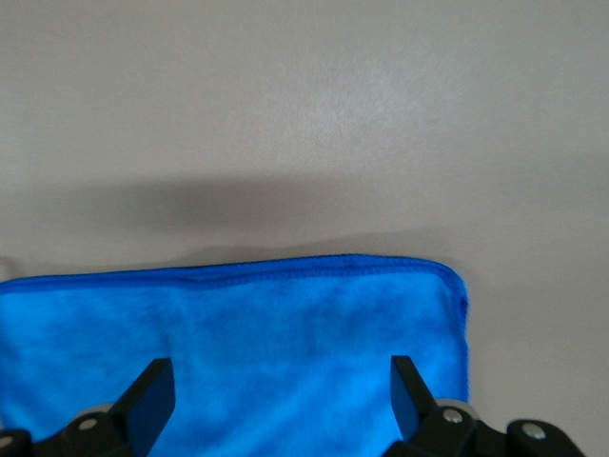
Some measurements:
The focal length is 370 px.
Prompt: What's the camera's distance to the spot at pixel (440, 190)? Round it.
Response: 8 in.

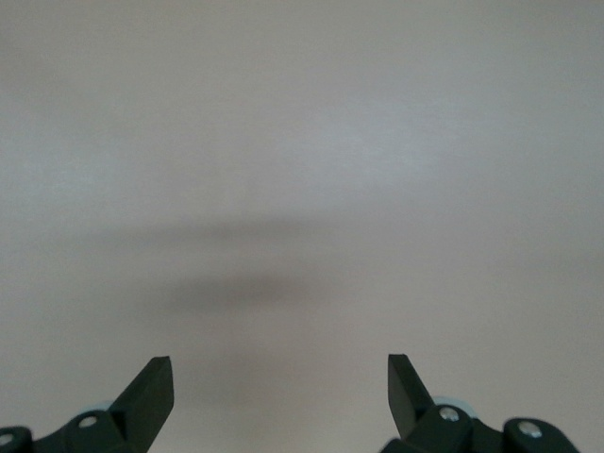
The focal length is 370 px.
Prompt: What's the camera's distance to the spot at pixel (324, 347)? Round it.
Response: 22 in.

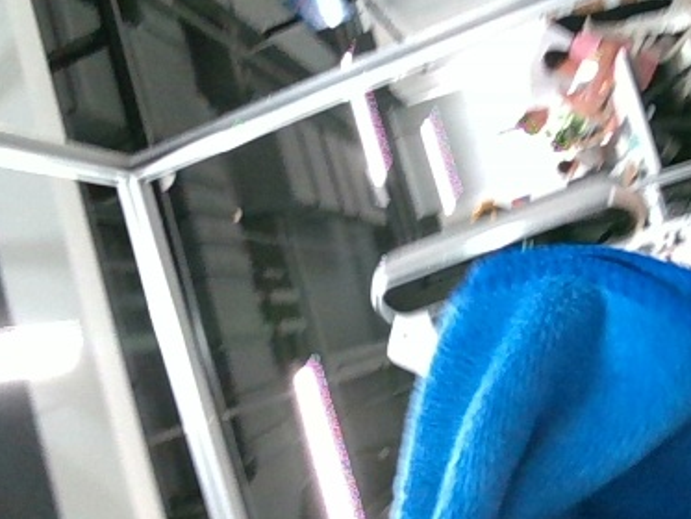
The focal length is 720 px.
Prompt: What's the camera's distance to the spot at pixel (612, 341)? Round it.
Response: 5 in.

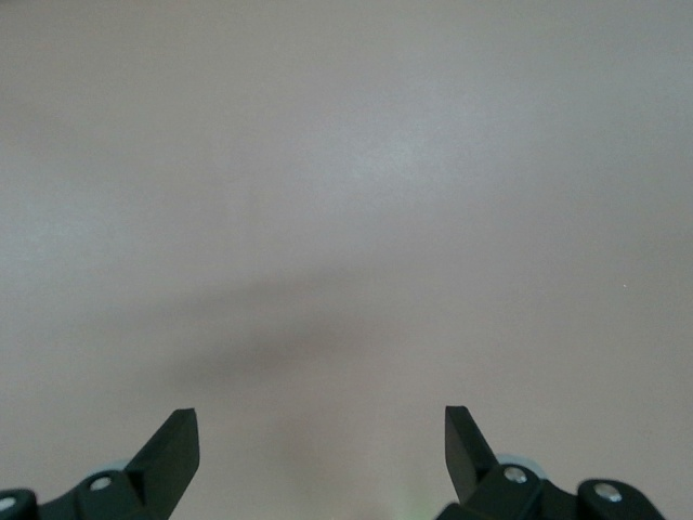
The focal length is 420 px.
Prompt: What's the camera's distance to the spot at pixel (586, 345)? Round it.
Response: 26 in.

